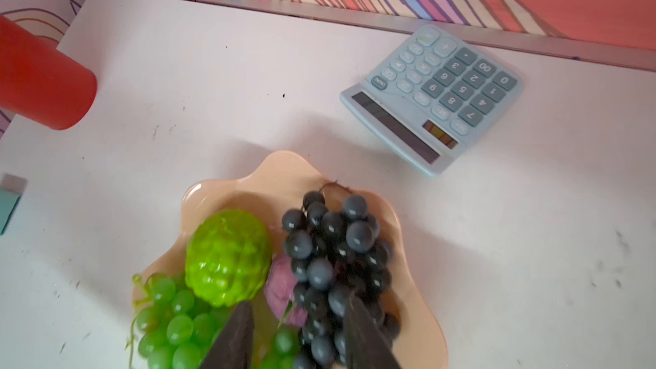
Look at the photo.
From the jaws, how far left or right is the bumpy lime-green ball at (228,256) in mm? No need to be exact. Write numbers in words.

Left fifty-four millimetres

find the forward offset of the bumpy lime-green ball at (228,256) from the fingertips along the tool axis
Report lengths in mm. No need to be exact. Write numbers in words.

One hundred four millimetres

